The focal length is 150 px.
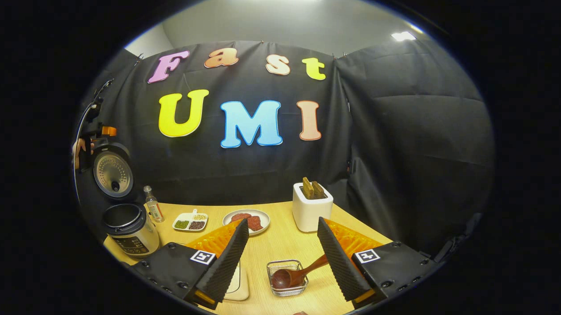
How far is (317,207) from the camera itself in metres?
0.44

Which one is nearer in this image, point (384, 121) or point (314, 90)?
point (384, 121)

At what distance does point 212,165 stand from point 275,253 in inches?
25.01

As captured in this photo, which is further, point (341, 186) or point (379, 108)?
point (341, 186)

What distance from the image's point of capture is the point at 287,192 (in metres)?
0.91

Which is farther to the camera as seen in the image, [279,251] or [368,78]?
[368,78]

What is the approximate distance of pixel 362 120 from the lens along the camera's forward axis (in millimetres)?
841

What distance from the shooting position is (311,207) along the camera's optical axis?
0.44 metres

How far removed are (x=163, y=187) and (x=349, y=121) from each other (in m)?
1.40

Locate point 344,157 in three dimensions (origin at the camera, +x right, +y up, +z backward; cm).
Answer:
(46.9, 0.0, -95.9)

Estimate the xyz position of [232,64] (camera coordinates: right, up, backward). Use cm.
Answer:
(-32.1, 70.0, -71.1)

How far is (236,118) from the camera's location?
2.530 ft

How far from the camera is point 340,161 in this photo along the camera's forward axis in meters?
0.96

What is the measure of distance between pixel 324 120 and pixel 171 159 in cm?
104.2

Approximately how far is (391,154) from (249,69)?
108.9 cm

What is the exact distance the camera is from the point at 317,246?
1.221 ft

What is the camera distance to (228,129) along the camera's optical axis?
764mm

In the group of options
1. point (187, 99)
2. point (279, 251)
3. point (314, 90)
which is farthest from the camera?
point (314, 90)

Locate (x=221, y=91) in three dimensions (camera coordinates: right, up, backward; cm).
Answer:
(-36.5, 46.6, -73.2)

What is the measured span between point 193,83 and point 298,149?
0.85 meters

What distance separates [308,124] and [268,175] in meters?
0.45

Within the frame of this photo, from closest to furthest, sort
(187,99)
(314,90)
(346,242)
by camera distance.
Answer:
(346,242) < (187,99) < (314,90)

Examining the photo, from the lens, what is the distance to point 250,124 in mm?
798
